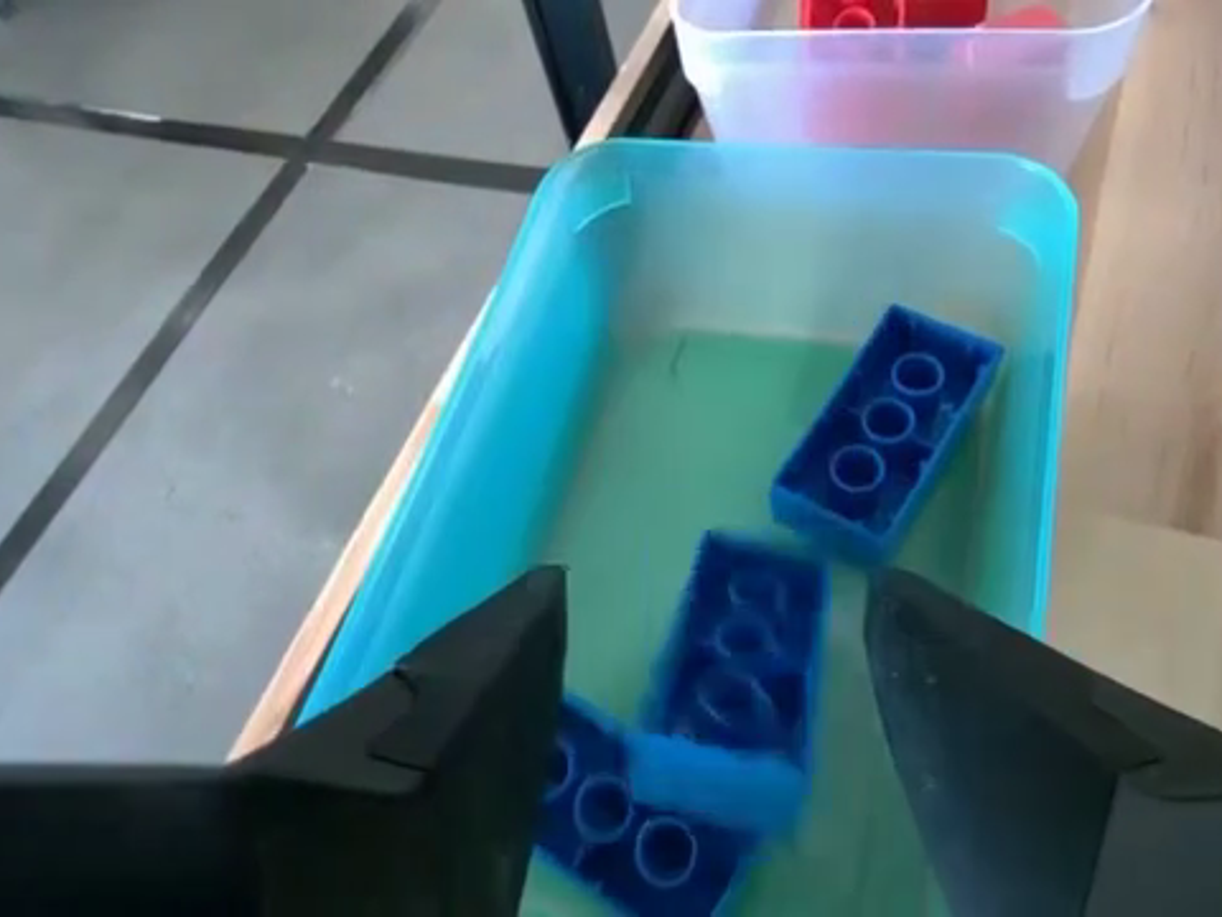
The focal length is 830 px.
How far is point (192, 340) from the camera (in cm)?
159.3
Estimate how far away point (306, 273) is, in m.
1.622
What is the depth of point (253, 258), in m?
1.678
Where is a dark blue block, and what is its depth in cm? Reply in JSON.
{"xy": [719, 747], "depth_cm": 16.9}
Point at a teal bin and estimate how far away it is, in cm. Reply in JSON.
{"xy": [714, 258], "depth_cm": 24.3}
